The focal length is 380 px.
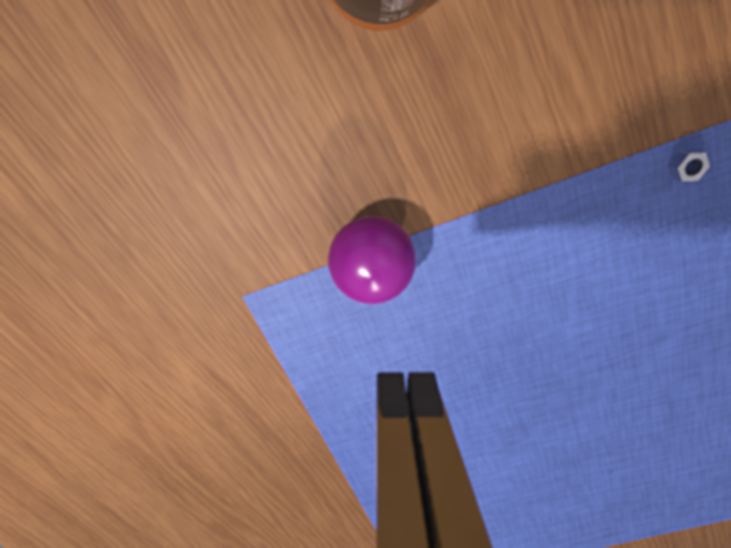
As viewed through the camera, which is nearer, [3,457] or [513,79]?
[513,79]

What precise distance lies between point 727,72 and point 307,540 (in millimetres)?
390

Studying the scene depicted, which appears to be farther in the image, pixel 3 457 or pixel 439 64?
pixel 3 457

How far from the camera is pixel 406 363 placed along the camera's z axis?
0.235 m

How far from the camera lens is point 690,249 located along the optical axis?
205mm

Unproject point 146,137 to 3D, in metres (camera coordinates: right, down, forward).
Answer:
(-0.106, -0.066, 0.185)

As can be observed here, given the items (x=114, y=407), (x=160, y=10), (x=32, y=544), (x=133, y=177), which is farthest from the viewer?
(x=32, y=544)

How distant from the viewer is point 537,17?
0.164 m

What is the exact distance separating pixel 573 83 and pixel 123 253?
24.1 cm

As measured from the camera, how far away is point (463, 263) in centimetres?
20.9

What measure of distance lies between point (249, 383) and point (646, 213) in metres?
0.245

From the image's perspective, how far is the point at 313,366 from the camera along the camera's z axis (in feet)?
0.775

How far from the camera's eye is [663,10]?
163mm

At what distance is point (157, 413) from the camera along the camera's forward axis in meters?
0.253

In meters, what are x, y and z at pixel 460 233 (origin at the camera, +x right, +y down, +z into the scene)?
(0.050, -0.022, 0.202)

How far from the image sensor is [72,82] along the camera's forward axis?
0.175 metres

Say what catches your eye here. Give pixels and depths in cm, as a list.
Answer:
- nut [694,170]: 18.5 cm
- ball [371,260]: 16.4 cm

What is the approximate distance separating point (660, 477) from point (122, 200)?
15.36 inches
